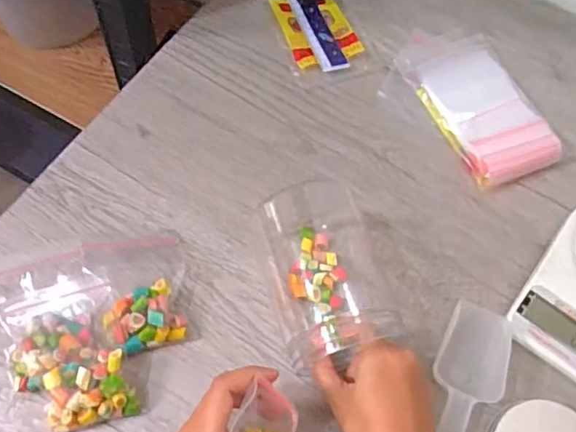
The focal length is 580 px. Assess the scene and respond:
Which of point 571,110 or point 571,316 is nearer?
point 571,316

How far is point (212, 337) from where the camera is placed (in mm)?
464

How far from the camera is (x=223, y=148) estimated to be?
551 millimetres

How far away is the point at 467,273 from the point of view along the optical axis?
1.645ft

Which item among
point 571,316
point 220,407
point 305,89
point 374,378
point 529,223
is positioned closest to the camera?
point 220,407

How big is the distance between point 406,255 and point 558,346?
0.141 m

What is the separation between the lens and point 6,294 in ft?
1.493

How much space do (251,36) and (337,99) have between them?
0.125m

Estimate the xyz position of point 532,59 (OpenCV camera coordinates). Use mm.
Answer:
(265, -169, 636)

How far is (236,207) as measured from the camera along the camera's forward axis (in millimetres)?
522

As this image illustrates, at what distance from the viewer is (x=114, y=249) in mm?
484

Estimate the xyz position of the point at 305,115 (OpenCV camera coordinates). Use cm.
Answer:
(1.7, -10.0, 57.5)

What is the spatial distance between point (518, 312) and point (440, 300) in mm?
63

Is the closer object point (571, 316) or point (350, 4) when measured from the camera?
point (571, 316)

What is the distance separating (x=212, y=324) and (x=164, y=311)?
43 mm

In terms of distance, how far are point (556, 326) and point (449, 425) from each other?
0.132 meters

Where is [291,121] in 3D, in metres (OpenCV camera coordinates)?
(0.003, -0.093, 0.571)

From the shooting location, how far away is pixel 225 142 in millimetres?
555

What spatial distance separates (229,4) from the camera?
0.646m

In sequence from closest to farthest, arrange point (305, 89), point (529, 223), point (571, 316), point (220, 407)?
point (220, 407) → point (571, 316) → point (529, 223) → point (305, 89)

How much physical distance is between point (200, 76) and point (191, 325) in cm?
26.0

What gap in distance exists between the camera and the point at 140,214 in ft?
1.680

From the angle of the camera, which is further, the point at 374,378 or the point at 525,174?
the point at 525,174
